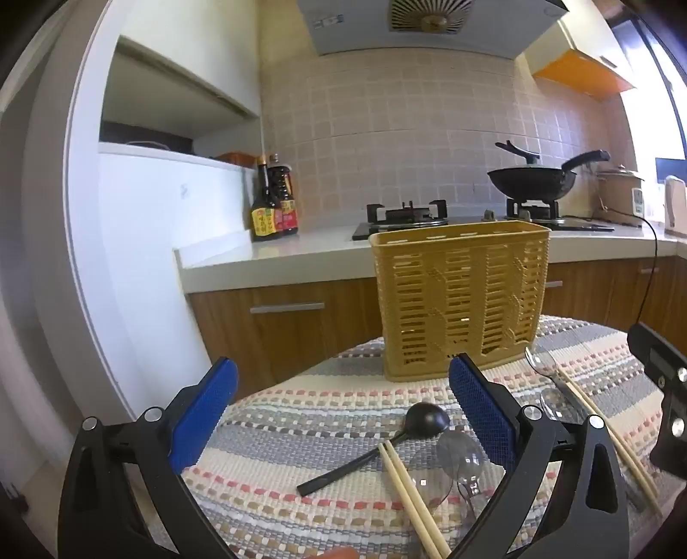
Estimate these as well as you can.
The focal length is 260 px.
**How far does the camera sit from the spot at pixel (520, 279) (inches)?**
around 8.5in

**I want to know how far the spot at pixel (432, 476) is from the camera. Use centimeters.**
around 14.9cm

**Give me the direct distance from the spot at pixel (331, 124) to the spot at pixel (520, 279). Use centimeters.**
around 93.7cm

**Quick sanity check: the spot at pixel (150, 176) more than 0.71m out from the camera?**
no

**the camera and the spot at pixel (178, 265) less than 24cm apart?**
no

